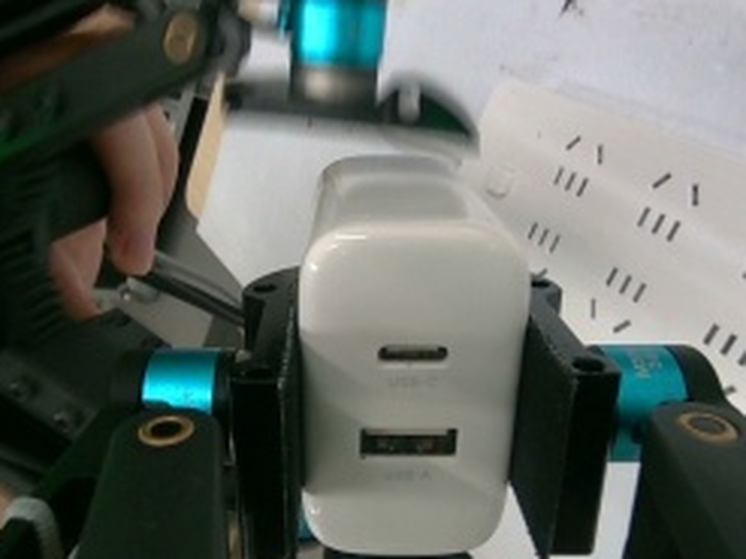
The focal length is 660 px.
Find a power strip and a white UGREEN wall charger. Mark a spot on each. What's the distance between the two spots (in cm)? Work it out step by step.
Power strip: pixel (705, 252), depth ~ 22.6 cm
White UGREEN wall charger: pixel (415, 270), depth ~ 8.7 cm
Difference in the image plane ~ 12.0 cm
Depth difference = 22.6 - 8.7 = 13.9 cm
Distance = sqrt(difference in the image plane**2 + depth difference**2) = sqrt(12.0**2 + 13.9**2) = 18.4 cm
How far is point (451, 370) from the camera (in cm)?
9.1
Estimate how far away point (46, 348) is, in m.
0.142
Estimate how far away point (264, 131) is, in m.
0.520
